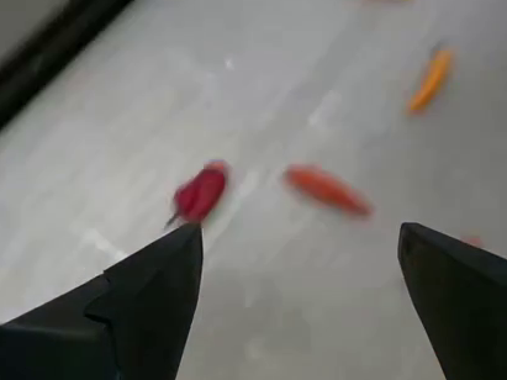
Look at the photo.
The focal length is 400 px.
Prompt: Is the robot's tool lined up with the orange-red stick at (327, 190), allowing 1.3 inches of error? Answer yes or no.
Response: no

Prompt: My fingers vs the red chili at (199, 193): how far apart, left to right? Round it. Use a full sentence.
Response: The side offset from the fingertips to the red chili at (199, 193) works out to 5 centimetres to the left.

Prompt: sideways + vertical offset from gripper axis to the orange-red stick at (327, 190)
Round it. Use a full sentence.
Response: The sideways and vertical offset from the gripper's axis to the orange-red stick at (327, 190) is 3 centimetres to the right and 4 centimetres down.

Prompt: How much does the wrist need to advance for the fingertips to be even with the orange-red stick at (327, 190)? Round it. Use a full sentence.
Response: Moving straight along its axis, the tool tip reaches the level of the orange-red stick at (327, 190) after 13 centimetres.

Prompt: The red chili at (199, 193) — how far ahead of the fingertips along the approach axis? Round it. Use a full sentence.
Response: Only counting the approach direction, the red chili at (199, 193) is forward of the fingertip plane by 12 centimetres.

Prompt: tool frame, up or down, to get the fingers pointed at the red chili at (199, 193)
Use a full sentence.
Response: In the end effector's frame, the vertical direction toward the red chili at (199, 193) is down.

